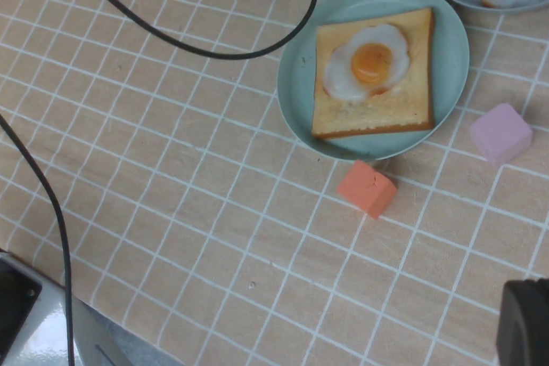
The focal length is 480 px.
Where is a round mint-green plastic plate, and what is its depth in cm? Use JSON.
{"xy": [370, 147], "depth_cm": 45.4}
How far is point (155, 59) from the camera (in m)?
0.573
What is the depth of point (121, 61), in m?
0.589
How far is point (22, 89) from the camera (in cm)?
63.1
